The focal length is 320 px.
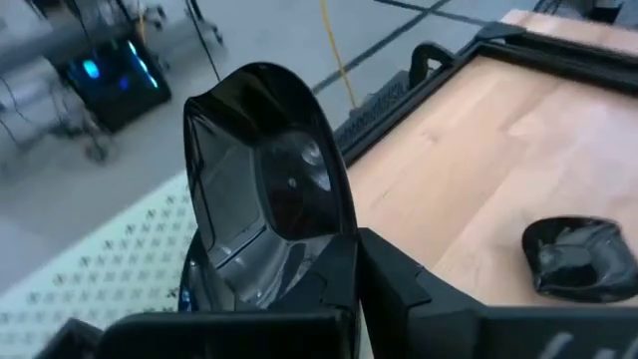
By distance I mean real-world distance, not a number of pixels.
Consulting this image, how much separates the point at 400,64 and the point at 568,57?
1675 millimetres

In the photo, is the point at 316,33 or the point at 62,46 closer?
the point at 62,46

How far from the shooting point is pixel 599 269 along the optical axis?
0.27 metres

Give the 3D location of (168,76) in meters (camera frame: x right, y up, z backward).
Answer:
(-1.143, 0.798, -2.404)

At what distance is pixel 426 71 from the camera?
0.55m

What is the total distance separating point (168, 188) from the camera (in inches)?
9.27

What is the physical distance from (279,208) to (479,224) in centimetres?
28.7

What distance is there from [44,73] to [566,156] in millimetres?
2736

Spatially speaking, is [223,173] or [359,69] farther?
[359,69]

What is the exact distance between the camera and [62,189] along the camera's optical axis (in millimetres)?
1775

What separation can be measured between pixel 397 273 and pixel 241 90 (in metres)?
0.10

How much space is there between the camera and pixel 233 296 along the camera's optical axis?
0.14 metres

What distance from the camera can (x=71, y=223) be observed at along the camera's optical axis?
160.5cm

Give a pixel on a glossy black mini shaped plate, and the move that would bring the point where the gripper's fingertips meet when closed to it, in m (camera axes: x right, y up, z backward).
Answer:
(264, 179), offset (-0.034, 0.021, -0.026)

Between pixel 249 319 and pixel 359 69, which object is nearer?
pixel 249 319

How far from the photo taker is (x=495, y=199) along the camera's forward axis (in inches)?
14.30

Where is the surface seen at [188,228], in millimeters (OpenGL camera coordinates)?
(-87, -30, -212)

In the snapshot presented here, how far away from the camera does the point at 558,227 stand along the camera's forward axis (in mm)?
307
